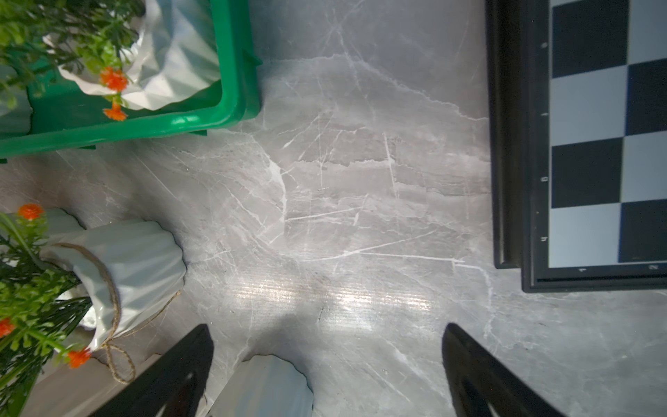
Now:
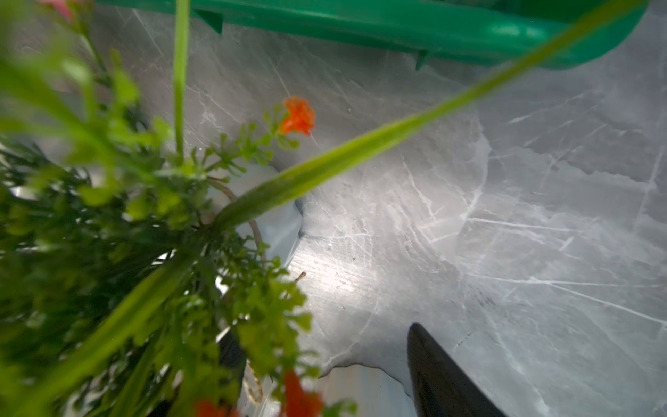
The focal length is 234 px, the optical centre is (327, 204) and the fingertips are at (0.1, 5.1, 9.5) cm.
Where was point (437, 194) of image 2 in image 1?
[259, 209]
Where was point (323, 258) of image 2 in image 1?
[206, 277]
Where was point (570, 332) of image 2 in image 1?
[390, 286]
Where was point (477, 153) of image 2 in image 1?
[273, 174]
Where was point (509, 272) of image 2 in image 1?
[328, 251]
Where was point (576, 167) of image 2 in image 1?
[337, 163]
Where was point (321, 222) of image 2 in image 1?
[195, 251]
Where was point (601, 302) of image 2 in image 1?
[400, 256]
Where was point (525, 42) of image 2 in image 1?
[192, 123]
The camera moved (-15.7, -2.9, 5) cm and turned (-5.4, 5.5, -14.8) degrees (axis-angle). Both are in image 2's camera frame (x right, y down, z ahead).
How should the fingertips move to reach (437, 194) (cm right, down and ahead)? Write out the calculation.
Same point in image 1: (259, 209)
Lens distortion: small
With the camera's turn undone = (259, 209) rotated by (5.4, -5.5, 14.8) degrees = (238, 166)
Parallax in x = 238 − 437 = -199 px
Pixels from centre = 238 − 327 = -89 px
Depth = (focal length × move right − pixels from centre × move ahead) / parallax = (234 × (-15.7) − (-89) × 5) / (-199) = (-3673.8 − (-445)) / (-199) = -3228.8 / (-199) = 16.2 cm
Right of the camera = (x − centre x) × depth / focal length = (437 − 327) × 16.2 / 234 = 7.6 cm
Down from the camera = (y − centre y) × depth / focal length = (194 − 204) × 16.2 / 234 = -0.7 cm
From the fingertips = (right, down, depth) − fingertips = (7.6, -0.7, 16.2) − (0.1, 5.1, 9.5) = (7.5, -5.8, 6.7) cm
Between the fingers? no
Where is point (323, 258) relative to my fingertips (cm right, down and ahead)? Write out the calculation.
Same point in image 1: (206, 277)
Lens distortion: small
With the camera's turn undone = (206, 277) rotated by (5.4, -5.5, 14.8) degrees = (166, 220)
Parallax in x = 166 − 323 = -157 px
Pixels from centre = 166 − 327 = -161 px
Depth = (focal length × move right − pixels from centre × move ahead) / parallax = (234 × (-15.7) − (-161) × 5) / (-157) = (-3673.8 − (-805)) / (-157) = -2868.8 / (-157) = 18.3 cm
Right of the camera ≈ -0.2 cm
Down from the camera ≈ 3.9 cm
From the fingertips = (right, down, depth) − fingertips = (-0.2, 3.9, 18.3) − (0.1, 5.1, 9.5) = (-0.3, -1.2, 8.8) cm
Between the fingers? no
